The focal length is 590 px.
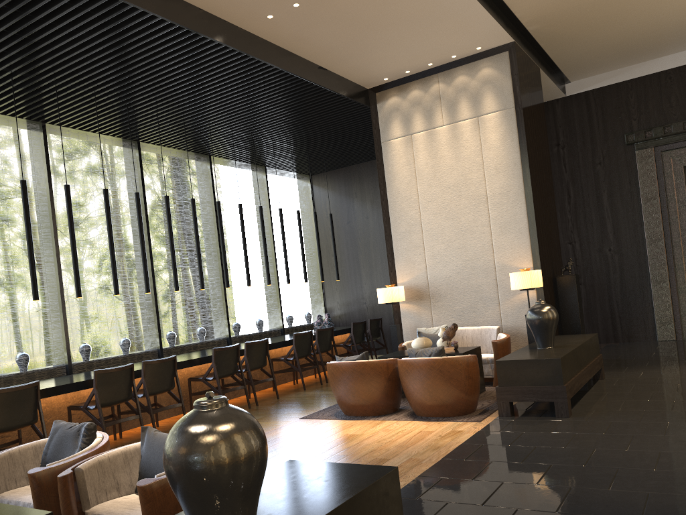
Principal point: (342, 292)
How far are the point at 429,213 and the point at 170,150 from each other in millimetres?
4390

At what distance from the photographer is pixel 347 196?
40.4 feet

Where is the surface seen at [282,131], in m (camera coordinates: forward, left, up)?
(9.27, 0.95, 2.51)

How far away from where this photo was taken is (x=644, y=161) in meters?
9.35

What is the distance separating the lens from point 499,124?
756 centimetres

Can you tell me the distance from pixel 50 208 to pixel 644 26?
8.19m

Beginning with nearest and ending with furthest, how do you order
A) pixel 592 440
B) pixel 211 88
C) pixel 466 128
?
pixel 592 440 → pixel 211 88 → pixel 466 128

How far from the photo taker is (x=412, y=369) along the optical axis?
18.4ft

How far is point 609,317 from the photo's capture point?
978 cm

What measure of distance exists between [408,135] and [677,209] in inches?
175

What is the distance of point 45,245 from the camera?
777 cm

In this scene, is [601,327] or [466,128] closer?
[466,128]

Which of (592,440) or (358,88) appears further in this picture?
(358,88)

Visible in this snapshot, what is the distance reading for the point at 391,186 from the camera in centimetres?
842

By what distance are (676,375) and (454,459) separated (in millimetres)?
3543

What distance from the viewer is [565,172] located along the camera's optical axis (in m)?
10.0

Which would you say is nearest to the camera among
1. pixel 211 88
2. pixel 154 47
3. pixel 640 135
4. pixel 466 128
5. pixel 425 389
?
pixel 425 389

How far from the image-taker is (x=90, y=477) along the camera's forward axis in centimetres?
301

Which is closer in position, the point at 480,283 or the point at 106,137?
the point at 480,283

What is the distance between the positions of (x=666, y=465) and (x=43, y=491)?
3.57 m

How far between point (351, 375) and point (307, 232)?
725 centimetres

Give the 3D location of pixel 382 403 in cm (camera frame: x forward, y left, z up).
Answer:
(605, -41, -113)

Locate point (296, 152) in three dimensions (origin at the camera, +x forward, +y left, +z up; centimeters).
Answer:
(1065, 84, 251)
